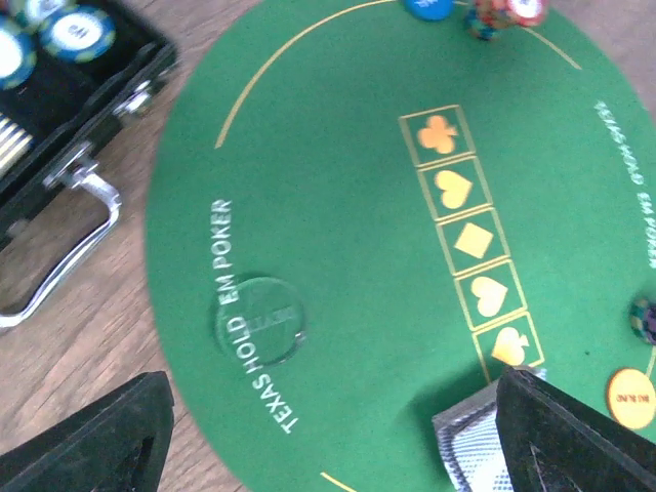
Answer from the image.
- How far left or right should I steer the arm to line up with the orange disc marked BIG BLIND?
- 258 mm right
- Tell me the horizontal and vertical moves to align the end effector with the blue disc at pixel column 22, row 71.
- 190 mm left, 68 mm up
- I need the approach-axis distance from the fingertips to the blue disc at pixel column 22, row 71.
- 193 mm
- How far ahead of the fingertips is the orange disc marked BIG BLIND, measured along the gripper's pointing direction?
- 187 mm
